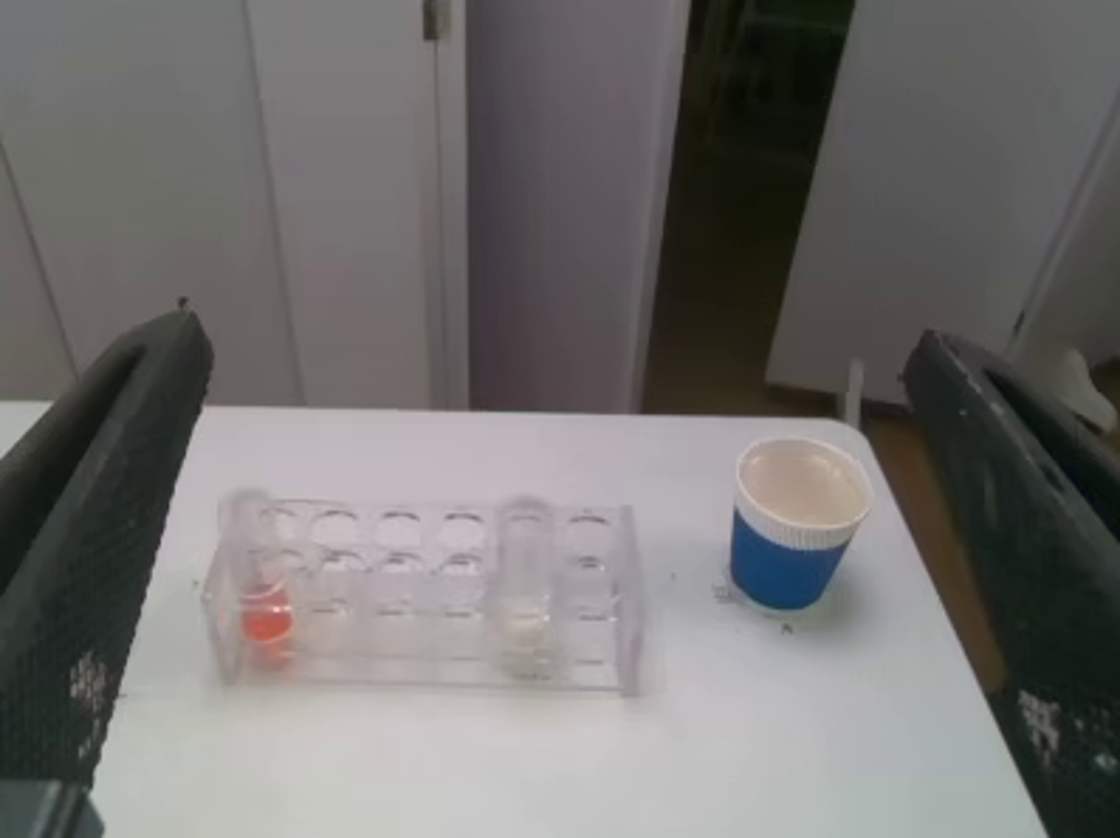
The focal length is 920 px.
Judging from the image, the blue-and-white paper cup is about 10.0 cm long.
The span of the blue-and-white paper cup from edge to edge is 6.5 cm.
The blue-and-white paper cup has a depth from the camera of 53.9 cm.
